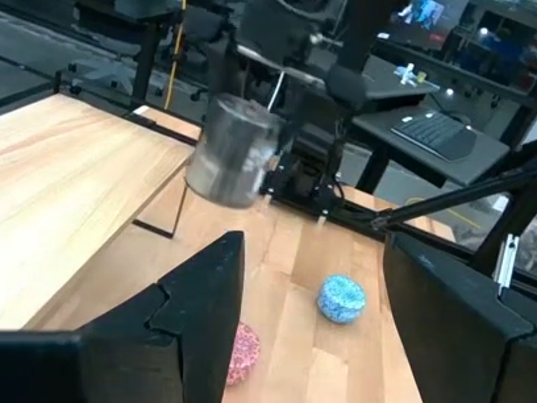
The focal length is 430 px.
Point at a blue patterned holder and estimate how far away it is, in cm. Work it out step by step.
Position in the image: (341, 300)
Edges: (321, 286), (360, 312)
Size in the image = √((360 - 321)² + (312 - 286)²) = 47 px
Physical size ≈ 6.1 cm
Distance from the camera = focal length × physical size / size in the image = 430 × 6.1 / 47 = 55.8 cm
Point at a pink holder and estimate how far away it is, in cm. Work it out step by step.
Position in the image: (248, 347)
Edges: (239, 382), (250, 328)
Size in the image = √((250 - 239)² + (382 - 328)²) = 55 px
Physical size ≈ 5.5 cm
Distance from the camera = focal length × physical size / size in the image = 430 × 5.5 / 55 = 43.0 cm
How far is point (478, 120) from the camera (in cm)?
363.9
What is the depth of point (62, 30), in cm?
348.1
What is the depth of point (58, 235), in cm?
34.4
